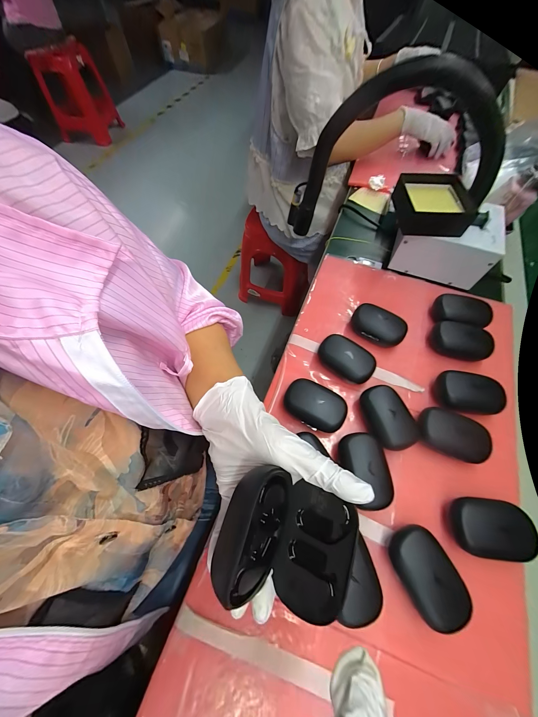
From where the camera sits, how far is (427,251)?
43.9cm

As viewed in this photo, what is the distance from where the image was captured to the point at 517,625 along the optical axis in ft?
0.838

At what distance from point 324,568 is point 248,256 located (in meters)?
1.212

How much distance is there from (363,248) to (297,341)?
0.291 meters

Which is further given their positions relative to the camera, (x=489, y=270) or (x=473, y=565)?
(x=489, y=270)

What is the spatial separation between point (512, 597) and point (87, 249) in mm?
497

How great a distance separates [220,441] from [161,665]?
246 millimetres

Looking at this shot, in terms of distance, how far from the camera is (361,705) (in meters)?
0.122

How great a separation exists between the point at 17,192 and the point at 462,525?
1.500 ft

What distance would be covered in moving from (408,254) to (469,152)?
0.895 ft

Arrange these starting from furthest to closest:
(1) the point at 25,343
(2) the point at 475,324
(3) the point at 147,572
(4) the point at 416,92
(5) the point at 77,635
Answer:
(4) the point at 416,92 → (2) the point at 475,324 → (3) the point at 147,572 → (5) the point at 77,635 → (1) the point at 25,343

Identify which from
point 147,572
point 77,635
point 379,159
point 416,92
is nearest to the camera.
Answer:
point 77,635

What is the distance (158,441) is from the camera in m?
0.203

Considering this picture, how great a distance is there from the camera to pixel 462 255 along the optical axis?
41.9 cm

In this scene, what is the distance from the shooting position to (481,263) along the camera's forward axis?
0.419m

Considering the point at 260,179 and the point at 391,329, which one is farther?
the point at 260,179

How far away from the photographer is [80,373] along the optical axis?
12.9 cm

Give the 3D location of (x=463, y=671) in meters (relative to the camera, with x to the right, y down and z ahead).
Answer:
(0.193, 0.311, 0.247)

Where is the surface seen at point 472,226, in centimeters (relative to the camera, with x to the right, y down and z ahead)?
(33.1, -21.5, 40.5)

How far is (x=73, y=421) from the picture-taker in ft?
0.520

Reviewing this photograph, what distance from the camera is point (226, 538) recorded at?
16.7cm

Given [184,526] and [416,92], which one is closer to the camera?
[184,526]

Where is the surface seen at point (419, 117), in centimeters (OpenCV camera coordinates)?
(37.3, -59.7, 61.6)
